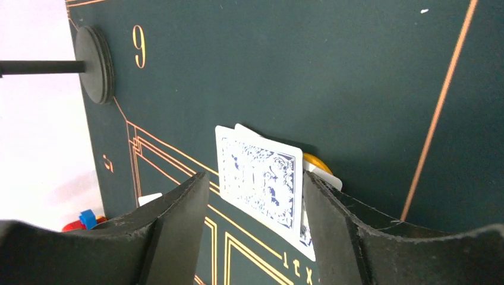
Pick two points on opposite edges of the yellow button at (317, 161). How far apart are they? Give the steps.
Physical size ≈ 1.8 cm
Edge pixels: (303, 154), (330, 169)
Size in the image = √((330 - 303)² + (169 - 154)²) = 31 px
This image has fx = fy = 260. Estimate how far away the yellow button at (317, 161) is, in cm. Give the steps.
Distance = focal length × physical size / size in the image = 260 × 1.8 / 31 = 15.1 cm
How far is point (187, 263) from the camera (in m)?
0.108
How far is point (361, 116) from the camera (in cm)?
12.8
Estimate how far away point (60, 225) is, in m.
0.585
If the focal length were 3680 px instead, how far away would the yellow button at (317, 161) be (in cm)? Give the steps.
Distance = focal length × physical size / size in the image = 3680 × 1.8 / 31 = 213.7 cm
